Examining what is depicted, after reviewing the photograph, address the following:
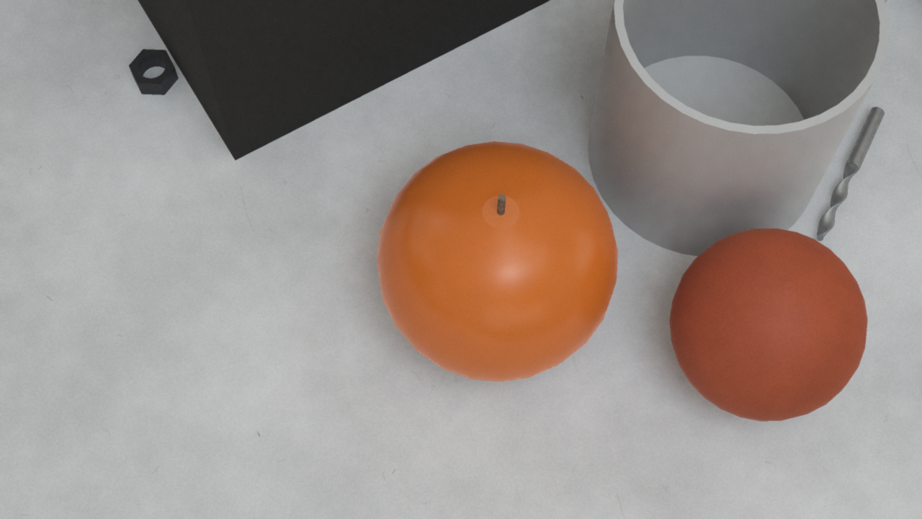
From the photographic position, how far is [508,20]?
560 mm

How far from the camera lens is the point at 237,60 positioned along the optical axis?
0.478 metres

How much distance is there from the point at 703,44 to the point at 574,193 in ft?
0.417

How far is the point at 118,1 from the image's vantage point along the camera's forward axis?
564mm

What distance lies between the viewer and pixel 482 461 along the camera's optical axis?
48.4 centimetres

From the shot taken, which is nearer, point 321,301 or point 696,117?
point 696,117

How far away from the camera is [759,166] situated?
0.451m

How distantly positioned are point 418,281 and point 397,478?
81 mm

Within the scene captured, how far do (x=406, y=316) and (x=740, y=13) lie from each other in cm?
18.2

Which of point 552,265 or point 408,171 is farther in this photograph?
point 408,171

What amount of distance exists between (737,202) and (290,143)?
17.7 cm

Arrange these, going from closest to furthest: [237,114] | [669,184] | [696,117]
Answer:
1. [696,117]
2. [669,184]
3. [237,114]

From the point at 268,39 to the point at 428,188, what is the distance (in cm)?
8.3

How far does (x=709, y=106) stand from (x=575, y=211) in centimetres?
12.1

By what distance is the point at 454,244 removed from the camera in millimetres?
437

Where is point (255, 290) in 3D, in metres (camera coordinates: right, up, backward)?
(-0.077, -0.012, -0.511)

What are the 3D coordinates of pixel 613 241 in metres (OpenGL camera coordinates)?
(0.052, 0.006, -0.460)

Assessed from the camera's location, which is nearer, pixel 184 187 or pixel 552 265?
pixel 552 265

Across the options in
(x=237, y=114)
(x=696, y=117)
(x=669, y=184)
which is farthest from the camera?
(x=237, y=114)

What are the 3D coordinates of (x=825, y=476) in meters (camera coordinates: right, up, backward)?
(0.129, -0.077, -0.482)

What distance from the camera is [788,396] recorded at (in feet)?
1.463

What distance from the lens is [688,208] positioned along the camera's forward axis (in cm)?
48.5

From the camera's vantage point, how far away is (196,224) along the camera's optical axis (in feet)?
1.711
